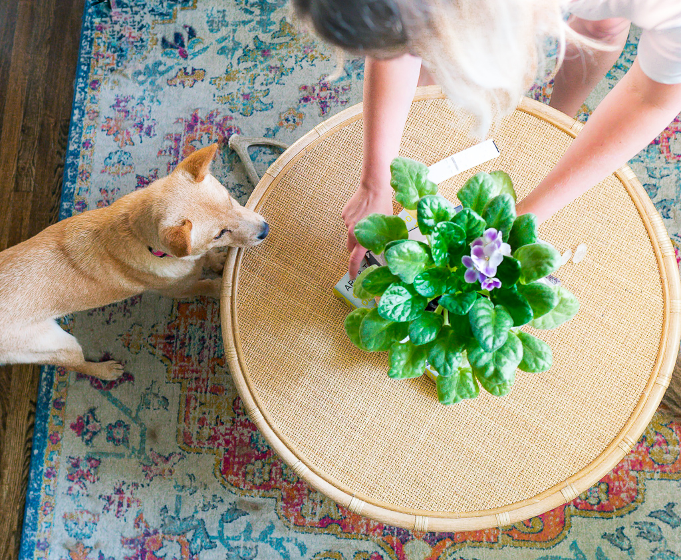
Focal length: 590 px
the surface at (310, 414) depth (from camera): 37.1 inches.
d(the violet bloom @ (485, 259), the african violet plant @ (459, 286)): 2.1 inches.
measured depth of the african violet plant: 26.2 inches.
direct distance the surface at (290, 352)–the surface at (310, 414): 4.1 inches.
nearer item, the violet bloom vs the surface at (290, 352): The violet bloom.
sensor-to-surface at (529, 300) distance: 25.8 inches.
